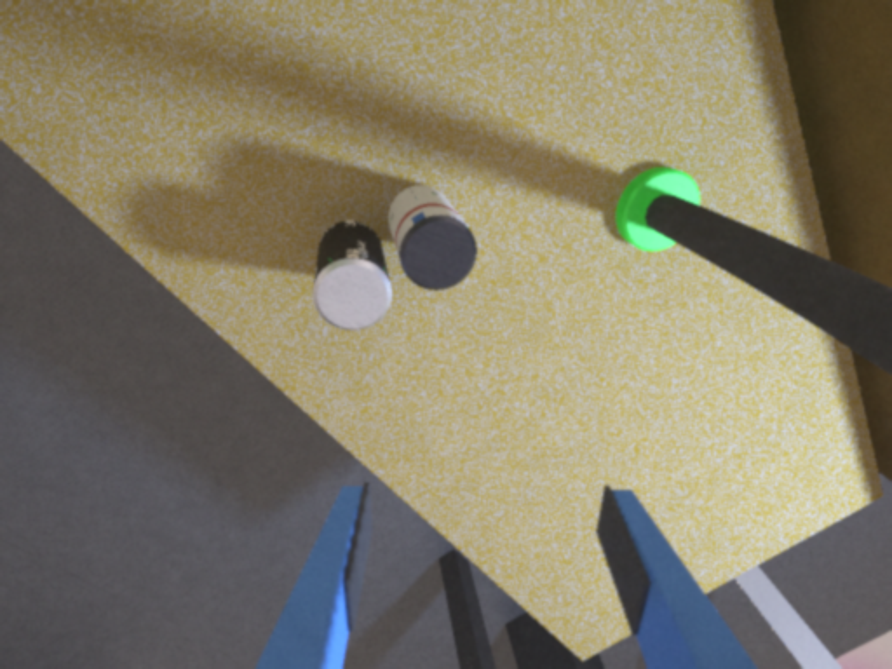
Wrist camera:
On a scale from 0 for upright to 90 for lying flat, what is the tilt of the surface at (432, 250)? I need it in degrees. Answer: 90
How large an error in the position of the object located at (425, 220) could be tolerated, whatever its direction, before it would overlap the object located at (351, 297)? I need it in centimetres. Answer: 1.4
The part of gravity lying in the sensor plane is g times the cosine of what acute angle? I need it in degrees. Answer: 60
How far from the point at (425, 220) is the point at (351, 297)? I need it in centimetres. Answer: 8.9
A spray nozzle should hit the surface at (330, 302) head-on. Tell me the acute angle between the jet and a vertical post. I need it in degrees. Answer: 1
